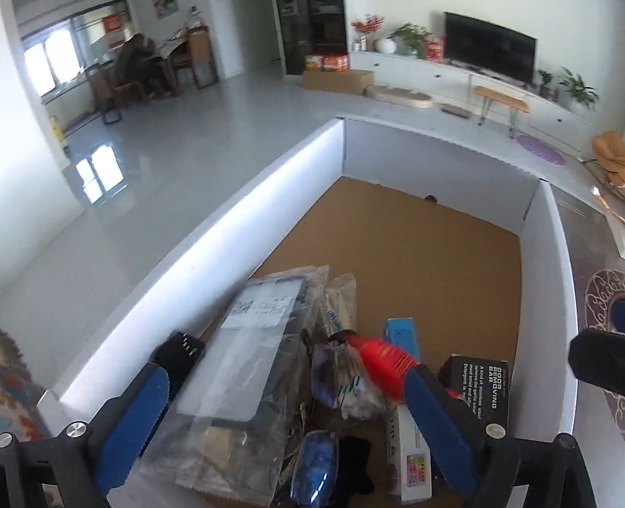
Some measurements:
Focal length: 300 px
**Question:** Which object has the greater depth, the spot at pixel 160,292 or the spot at pixel 469,228?
**Answer:** spot at pixel 469,228

**Question:** Find the distance between the spot at pixel 195,126 and the camera. I need it in centimeters.
**Answer:** 244

**Question:** Could you figure out which of the spot at pixel 420,117 and the spot at pixel 161,128 is farther away?
**Answer:** spot at pixel 161,128

**Question:** Say which is nearer to the lens: the spot at pixel 152,119 or the spot at pixel 242,118.
**Answer:** spot at pixel 242,118

**Question:** In three-dimensional space, how far apart are the spot at pixel 469,228 and the spot at pixel 152,119, in centimeters?
**Answer:** 357

**Question:** Now find how far the spot at pixel 420,117 is from the spot at pixel 195,126. I need it in centimeters.
**Answer:** 198

